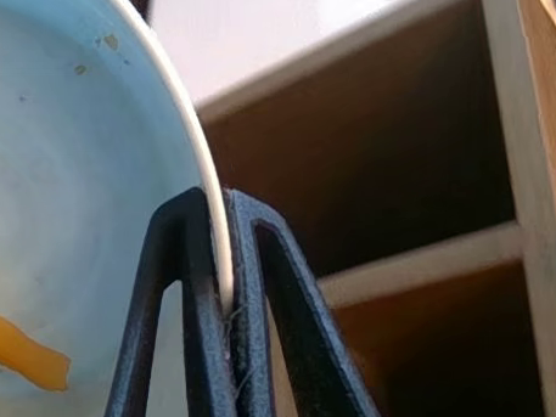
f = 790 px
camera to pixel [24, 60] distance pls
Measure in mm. 143
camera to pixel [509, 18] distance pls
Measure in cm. 44
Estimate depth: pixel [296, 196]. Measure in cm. 66
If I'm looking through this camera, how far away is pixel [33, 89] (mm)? 146
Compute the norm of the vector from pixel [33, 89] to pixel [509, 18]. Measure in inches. 13
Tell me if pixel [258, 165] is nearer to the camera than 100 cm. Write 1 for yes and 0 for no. 1
